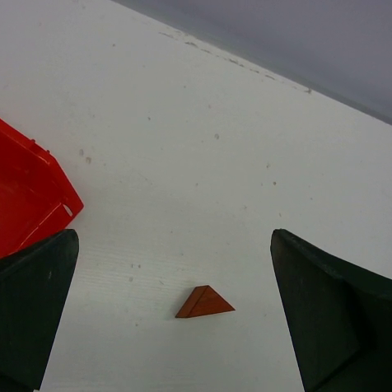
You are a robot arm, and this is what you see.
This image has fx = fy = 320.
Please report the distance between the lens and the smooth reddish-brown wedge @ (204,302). around 33.5 centimeters
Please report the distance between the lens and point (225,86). around 49.3 centimeters
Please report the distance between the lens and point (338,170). around 55.4 centimeters
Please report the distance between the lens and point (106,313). around 31.4 centimeters
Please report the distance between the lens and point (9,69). around 34.7 centimeters
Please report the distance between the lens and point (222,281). around 38.4 centimeters
